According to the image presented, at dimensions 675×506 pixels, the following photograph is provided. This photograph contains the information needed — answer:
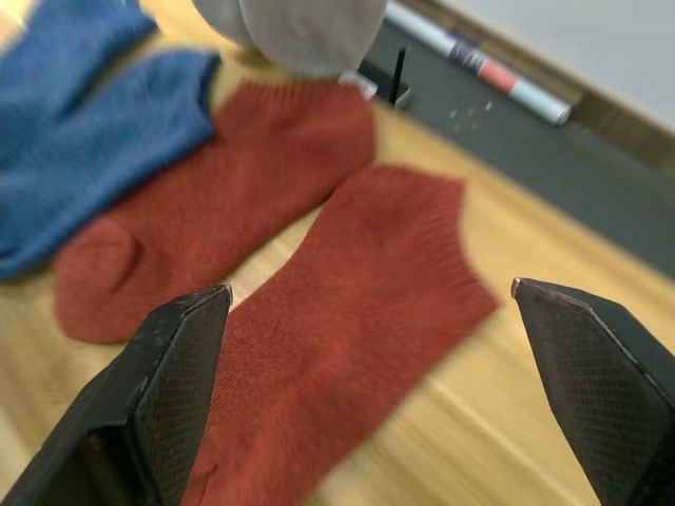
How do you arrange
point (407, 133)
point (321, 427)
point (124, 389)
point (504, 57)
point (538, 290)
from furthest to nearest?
1. point (504, 57)
2. point (407, 133)
3. point (321, 427)
4. point (538, 290)
5. point (124, 389)

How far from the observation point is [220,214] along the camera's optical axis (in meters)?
0.212

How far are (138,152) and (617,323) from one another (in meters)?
0.231

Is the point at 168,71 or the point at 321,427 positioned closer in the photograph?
the point at 321,427

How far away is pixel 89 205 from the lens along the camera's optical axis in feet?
0.659

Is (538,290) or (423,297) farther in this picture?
(423,297)

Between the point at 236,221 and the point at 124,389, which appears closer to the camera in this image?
the point at 124,389

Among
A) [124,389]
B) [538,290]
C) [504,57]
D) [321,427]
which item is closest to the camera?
[124,389]

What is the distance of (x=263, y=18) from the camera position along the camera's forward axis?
22.3cm

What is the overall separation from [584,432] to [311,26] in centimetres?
23.3

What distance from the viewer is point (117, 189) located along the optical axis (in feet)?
0.678

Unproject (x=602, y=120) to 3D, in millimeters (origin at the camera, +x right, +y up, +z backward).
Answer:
(650, 324, -995)

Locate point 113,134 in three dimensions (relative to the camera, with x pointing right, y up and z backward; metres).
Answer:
(-0.130, 0.068, -0.234)

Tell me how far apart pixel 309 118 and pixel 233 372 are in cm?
14.3

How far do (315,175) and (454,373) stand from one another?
122mm

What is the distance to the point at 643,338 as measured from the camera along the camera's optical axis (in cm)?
6.8

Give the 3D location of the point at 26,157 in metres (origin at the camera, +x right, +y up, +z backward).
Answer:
(-0.175, 0.053, -0.227)

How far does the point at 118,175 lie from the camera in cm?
21.2

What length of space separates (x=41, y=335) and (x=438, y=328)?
18.8 centimetres

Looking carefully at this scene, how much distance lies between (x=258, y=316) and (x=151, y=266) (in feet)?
0.190

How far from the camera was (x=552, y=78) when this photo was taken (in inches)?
39.40

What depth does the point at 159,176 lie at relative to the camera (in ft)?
0.712

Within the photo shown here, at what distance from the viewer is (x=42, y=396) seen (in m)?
0.182
